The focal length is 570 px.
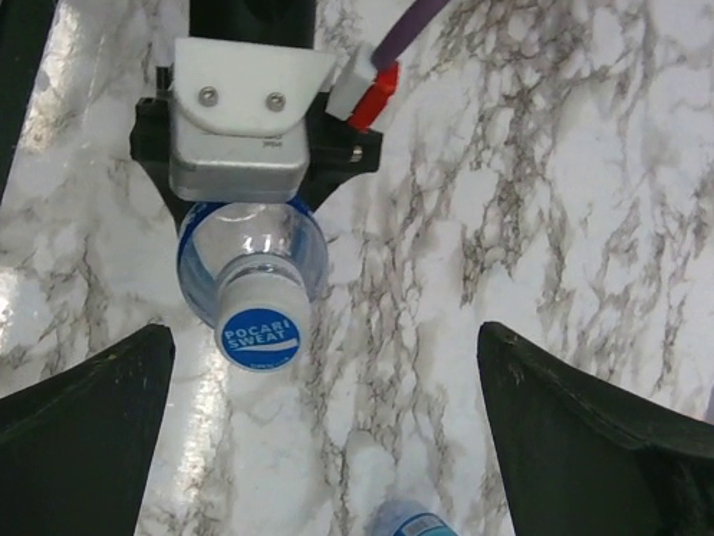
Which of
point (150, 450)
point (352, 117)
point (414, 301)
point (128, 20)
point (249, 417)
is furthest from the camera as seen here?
point (414, 301)

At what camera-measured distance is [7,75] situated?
39.0 cm

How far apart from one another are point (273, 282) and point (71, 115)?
0.310m

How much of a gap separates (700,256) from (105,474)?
64.3cm

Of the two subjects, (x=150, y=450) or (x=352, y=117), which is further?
(x=352, y=117)

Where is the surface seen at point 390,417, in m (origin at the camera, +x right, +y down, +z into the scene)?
(0.029, 0.132, 0.499)

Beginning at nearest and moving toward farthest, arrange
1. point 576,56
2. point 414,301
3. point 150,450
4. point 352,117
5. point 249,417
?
point 150,450 < point 352,117 < point 249,417 < point 414,301 < point 576,56

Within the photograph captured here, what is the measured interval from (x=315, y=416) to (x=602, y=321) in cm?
30.2

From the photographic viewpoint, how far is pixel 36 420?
8.5 centimetres

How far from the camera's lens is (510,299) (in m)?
0.529

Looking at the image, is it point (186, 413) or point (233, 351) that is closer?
point (233, 351)

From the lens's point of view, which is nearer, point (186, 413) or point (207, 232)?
point (207, 232)

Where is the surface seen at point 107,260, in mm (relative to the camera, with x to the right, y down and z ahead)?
(-187, -5, 416)

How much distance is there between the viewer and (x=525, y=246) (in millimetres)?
529

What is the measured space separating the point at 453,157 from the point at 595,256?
7.13 inches

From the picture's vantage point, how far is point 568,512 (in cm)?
9.1

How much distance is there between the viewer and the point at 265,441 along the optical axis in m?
0.465

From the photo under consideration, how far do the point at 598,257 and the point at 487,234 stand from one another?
127 mm

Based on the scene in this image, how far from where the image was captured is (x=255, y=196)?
182 mm

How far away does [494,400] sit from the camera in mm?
133

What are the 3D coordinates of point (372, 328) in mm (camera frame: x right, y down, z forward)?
(13, 52, 488)

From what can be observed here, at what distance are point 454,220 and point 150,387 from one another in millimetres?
402

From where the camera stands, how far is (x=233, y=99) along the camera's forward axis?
0.543ft
